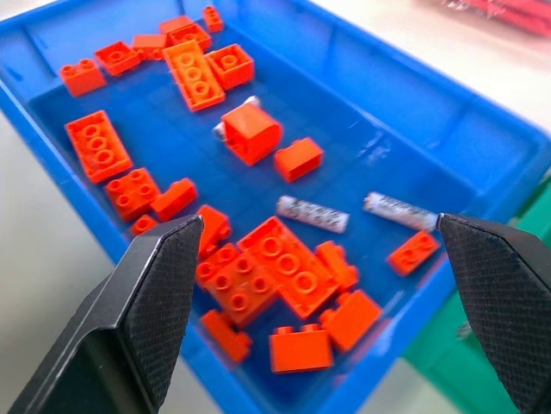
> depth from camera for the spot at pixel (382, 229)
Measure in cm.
21.7 cm
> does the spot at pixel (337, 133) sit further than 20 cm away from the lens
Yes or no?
yes
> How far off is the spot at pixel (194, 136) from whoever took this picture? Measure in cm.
25.7 cm
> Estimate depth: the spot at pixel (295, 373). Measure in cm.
16.8 cm
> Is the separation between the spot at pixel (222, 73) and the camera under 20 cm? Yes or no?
no
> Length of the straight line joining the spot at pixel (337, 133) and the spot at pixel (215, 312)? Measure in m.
0.157 m
